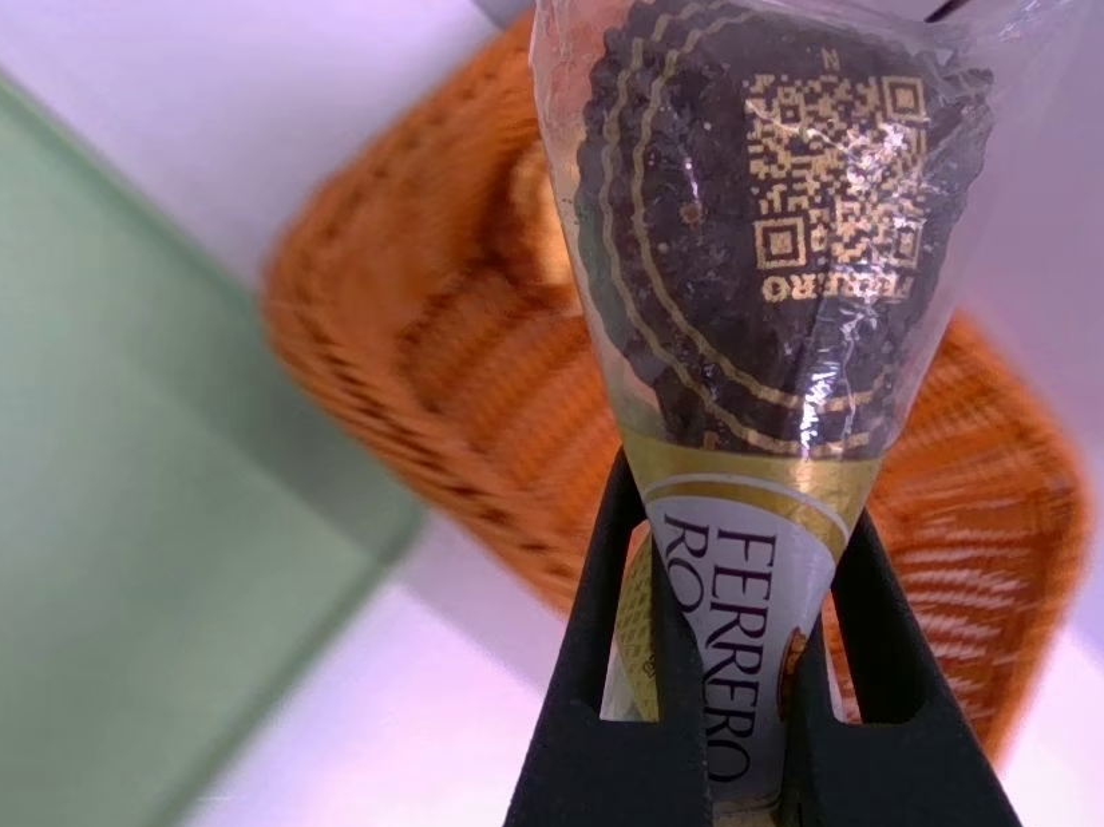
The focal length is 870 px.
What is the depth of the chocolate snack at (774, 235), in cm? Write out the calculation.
Physical size ≈ 3.3 cm
Endpoints: (579, 189), (938, 275)
Size in the image = √((938 - 579)² + (275 - 189)²) = 369 px
Distance = focal length × physical size / size in the image = 870 × 3.3 / 369 = 7.8 cm
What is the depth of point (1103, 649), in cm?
45.0
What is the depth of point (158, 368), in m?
0.282
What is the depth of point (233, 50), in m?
0.313
